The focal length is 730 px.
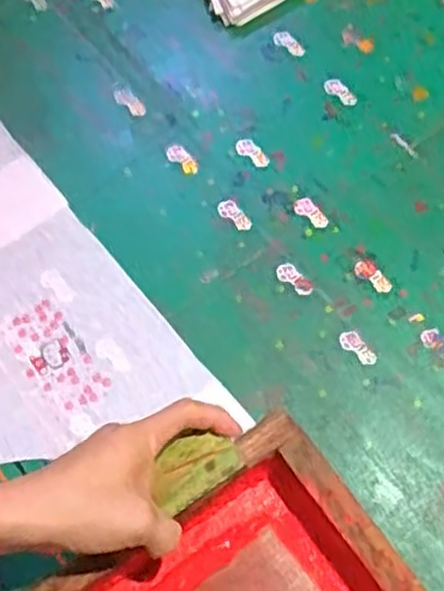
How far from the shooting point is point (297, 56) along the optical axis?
688mm

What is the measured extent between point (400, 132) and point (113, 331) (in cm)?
30.2

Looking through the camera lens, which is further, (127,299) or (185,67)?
(185,67)

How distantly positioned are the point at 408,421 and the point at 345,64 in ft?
1.10

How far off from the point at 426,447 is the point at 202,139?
0.32 meters

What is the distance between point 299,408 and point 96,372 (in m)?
0.16

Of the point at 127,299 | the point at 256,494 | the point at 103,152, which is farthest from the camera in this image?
the point at 103,152

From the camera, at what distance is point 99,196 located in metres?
0.65

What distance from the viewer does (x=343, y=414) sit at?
1.777 feet

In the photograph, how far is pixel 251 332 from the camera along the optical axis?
0.58 m

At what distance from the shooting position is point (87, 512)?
16.19 inches

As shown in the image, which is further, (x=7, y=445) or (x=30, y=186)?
(x=30, y=186)

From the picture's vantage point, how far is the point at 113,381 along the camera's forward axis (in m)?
0.56

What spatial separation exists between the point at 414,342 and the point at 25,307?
1.014 ft

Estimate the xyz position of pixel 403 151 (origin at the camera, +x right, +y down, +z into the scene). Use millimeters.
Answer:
(156, -121, 636)

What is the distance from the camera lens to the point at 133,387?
0.56 metres

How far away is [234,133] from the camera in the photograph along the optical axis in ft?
2.14

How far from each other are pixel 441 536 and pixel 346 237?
0.807 feet

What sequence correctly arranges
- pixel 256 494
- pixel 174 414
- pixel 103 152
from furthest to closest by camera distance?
pixel 103 152, pixel 256 494, pixel 174 414

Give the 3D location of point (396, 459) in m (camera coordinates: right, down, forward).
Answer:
(0.128, 0.121, 0.526)

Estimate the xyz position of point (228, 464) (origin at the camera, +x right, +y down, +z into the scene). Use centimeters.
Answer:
(0.4, 11.1, 46.8)

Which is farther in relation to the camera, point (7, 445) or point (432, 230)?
point (432, 230)

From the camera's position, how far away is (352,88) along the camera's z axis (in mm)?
672
